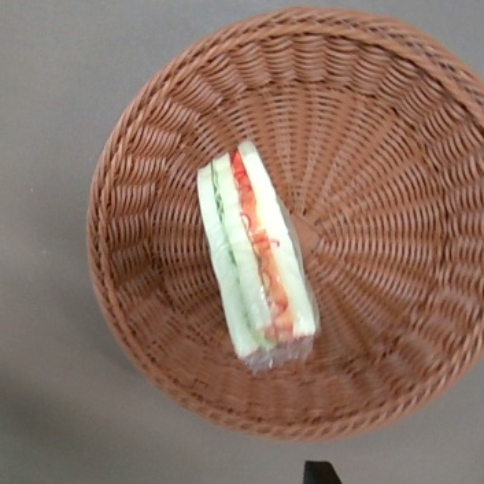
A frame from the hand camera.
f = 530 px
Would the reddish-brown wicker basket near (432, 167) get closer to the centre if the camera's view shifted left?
No
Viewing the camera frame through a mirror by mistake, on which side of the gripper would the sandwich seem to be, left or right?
Left
